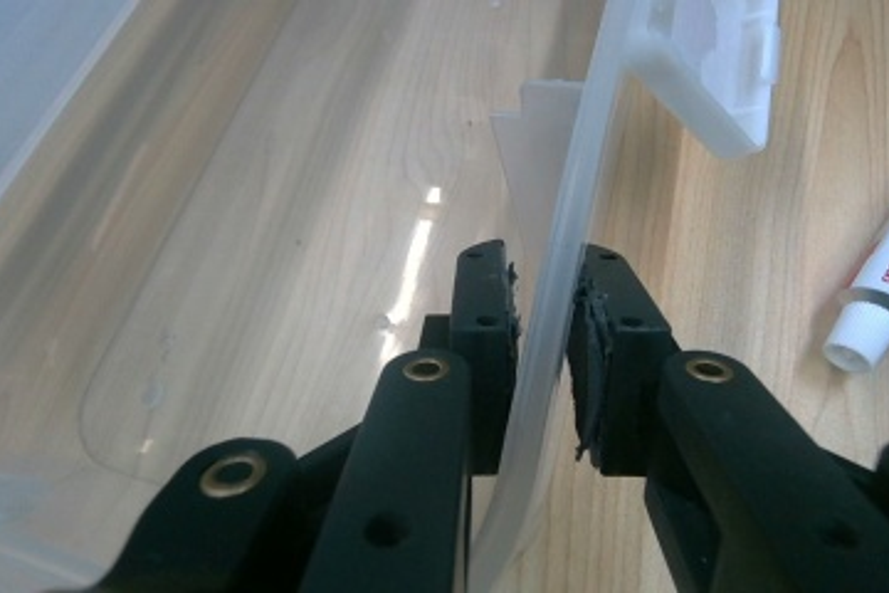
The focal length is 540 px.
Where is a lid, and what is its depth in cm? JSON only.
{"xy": [868, 327], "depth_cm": 15.0}
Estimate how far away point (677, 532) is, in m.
0.070
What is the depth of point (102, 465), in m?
0.187
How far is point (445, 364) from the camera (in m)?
0.077
